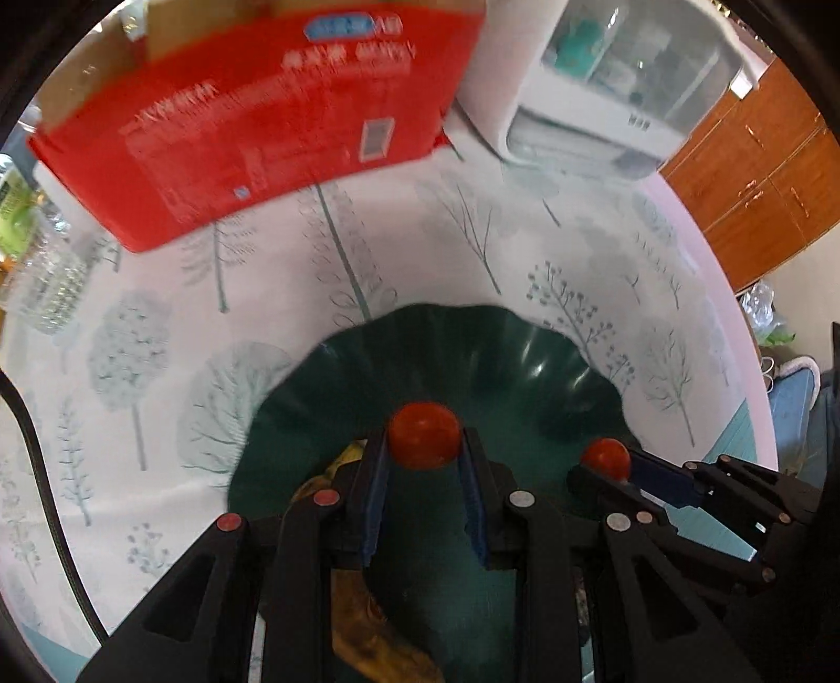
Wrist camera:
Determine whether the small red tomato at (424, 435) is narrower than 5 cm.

Yes.

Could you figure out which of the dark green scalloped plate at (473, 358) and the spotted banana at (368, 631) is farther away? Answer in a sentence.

That's the dark green scalloped plate.

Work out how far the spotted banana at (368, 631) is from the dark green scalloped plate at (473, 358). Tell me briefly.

Roughly 15 cm.

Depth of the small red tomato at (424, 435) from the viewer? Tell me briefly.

Somewhere near 11 cm.

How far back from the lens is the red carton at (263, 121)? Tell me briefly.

About 13 cm from the camera.

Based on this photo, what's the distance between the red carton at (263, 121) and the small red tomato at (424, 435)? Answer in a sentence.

They're about 18 cm apart.

